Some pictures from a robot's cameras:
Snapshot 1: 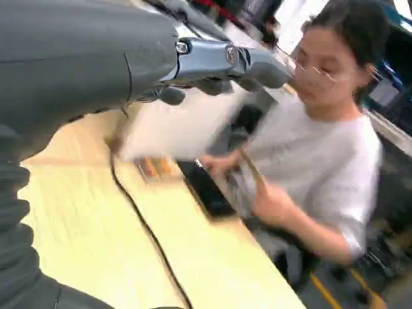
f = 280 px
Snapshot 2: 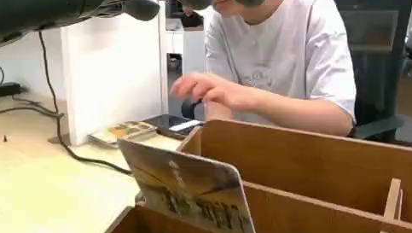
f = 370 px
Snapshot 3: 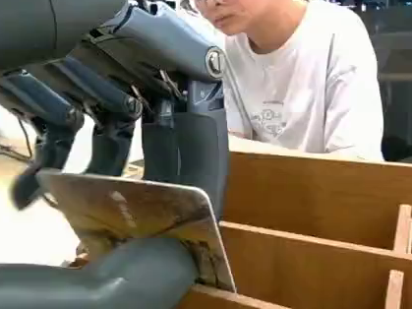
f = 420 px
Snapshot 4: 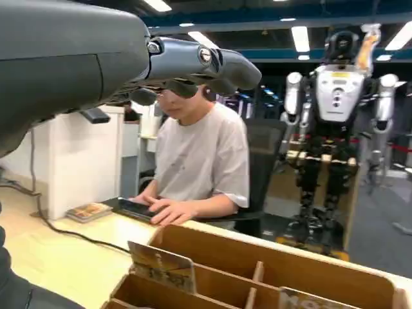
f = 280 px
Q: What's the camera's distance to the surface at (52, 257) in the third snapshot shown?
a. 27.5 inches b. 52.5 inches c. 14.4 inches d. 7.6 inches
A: c. 14.4 inches
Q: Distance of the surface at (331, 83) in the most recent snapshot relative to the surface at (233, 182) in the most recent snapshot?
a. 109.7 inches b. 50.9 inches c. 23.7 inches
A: b. 50.9 inches
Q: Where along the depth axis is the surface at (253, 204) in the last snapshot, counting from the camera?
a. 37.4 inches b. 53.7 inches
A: a. 37.4 inches
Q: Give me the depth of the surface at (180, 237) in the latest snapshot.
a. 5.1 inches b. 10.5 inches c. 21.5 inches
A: b. 10.5 inches
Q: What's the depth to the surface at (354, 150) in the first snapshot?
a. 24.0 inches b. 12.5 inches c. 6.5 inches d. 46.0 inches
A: a. 24.0 inches
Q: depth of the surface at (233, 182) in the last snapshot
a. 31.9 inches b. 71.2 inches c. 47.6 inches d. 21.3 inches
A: a. 31.9 inches
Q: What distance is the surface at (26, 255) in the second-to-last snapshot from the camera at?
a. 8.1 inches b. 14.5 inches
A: b. 14.5 inches
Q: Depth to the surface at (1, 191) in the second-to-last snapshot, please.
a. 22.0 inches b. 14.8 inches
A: a. 22.0 inches
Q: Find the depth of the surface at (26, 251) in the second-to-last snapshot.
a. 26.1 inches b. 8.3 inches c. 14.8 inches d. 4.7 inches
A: c. 14.8 inches
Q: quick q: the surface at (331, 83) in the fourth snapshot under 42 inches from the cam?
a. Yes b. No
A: b. No
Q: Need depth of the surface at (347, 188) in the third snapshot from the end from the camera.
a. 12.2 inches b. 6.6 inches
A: b. 6.6 inches
